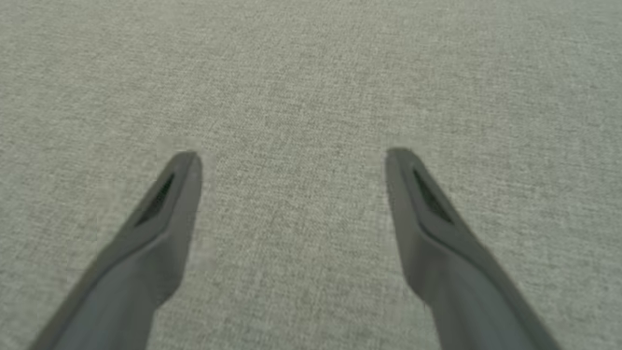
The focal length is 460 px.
<question>depth check: point (x=62, y=211) beyond point (x=256, y=121)? (yes/no)</question>
<answer>no</answer>
<question>I'd like the distance from the camera to point (x=297, y=309). Roughly is fine.</question>
<answer>14 cm</answer>
<question>Depth reading at point (x=211, y=317)? Roughly is fine.</question>
<answer>13 cm</answer>
<question>Distance of point (x=556, y=300) from the lens? Roughly is fine.</question>
<answer>14 cm</answer>
